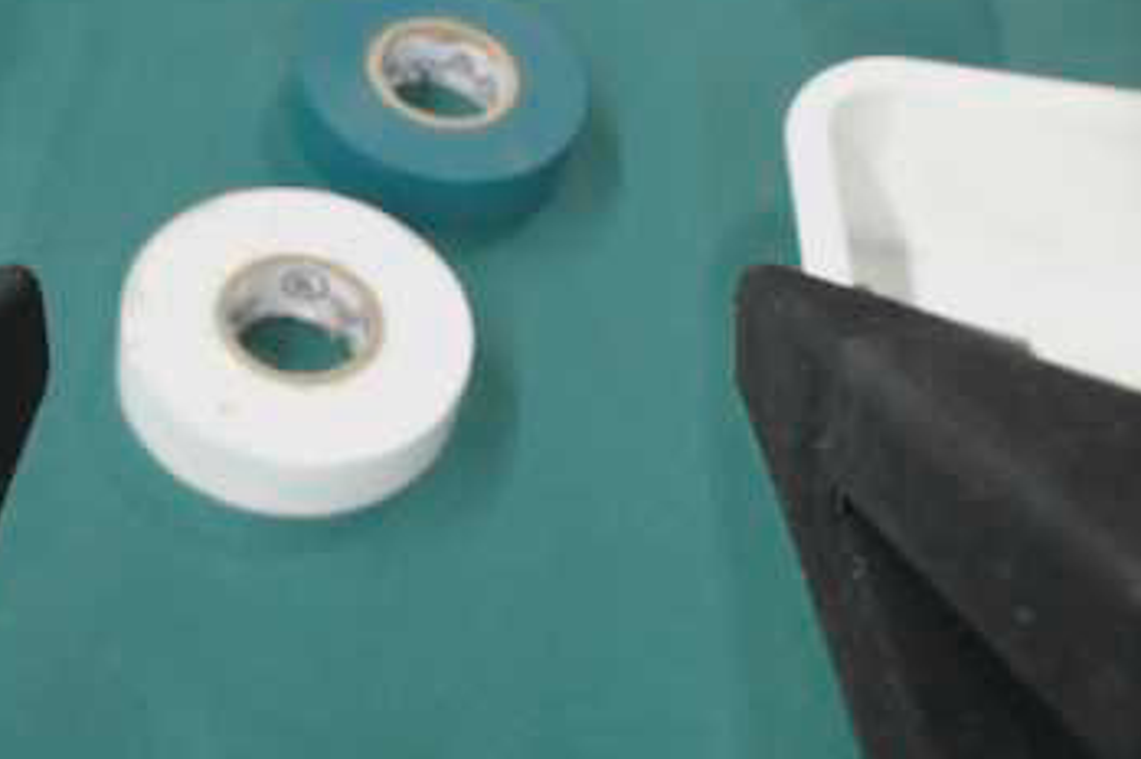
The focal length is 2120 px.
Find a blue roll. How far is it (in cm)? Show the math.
Location: (439, 89)
Edges: (300, 47), (567, 154)
Size in pixels = √((567 - 300)² + (154 - 47)²) = 288 px
True size ≈ 6.8 cm
Depth = focal length × true size / size in pixels = 2120 × 6.8 / 288 = 50.1 cm
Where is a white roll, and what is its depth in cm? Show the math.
Location: (286, 443)
Edges: (119, 353), (472, 353)
Size in pixels = 472 - 119 = 353 px
True size ≈ 7.3 cm
Depth = focal length × true size / size in pixels = 2120 × 7.3 / 353 = 43.8 cm
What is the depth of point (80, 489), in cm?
42.9
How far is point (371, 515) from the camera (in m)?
0.44
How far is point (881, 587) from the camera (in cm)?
13.0
